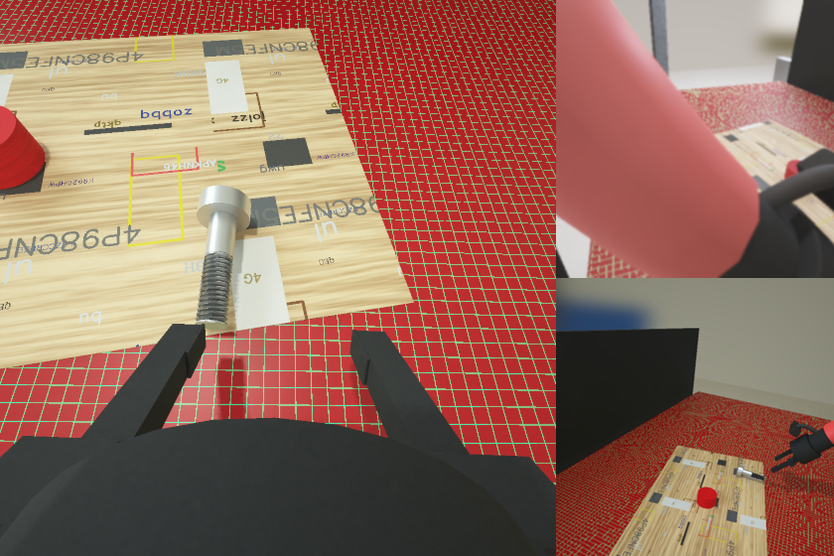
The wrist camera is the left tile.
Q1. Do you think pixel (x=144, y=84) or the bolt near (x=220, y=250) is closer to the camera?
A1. the bolt near (x=220, y=250)

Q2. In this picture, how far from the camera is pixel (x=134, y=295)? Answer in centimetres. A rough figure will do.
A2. 21 cm

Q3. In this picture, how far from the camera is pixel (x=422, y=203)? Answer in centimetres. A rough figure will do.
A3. 25 cm

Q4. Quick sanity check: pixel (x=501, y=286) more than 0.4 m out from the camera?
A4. no

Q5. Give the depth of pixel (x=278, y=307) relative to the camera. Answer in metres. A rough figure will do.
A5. 0.21 m

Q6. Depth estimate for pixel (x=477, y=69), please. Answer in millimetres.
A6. 332 mm

